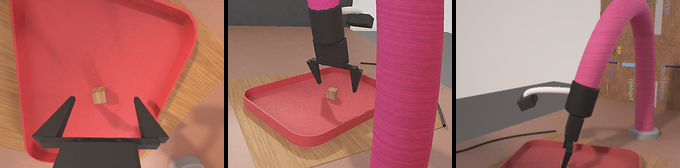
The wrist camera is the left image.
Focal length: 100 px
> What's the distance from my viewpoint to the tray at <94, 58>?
about 14.2 cm
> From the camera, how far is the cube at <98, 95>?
about 14.4 cm
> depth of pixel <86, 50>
about 13.7 cm
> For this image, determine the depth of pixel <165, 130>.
about 21.3 cm
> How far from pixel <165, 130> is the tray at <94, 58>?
about 21.1 cm
